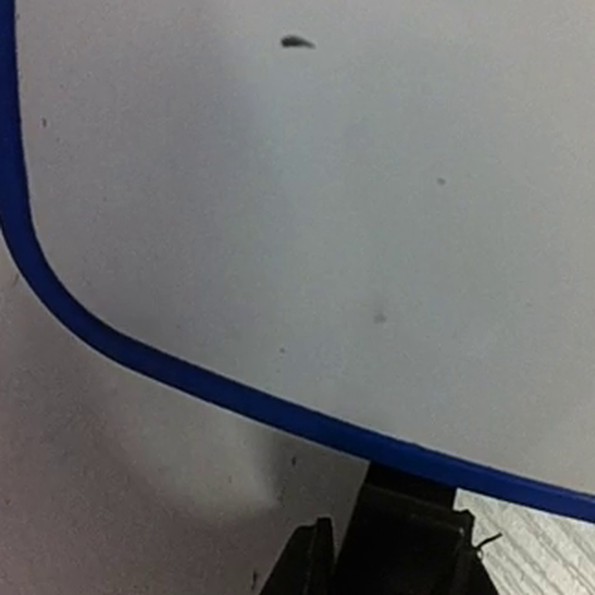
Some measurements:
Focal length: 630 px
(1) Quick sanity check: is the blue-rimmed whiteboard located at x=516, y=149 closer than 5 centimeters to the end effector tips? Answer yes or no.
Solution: No.
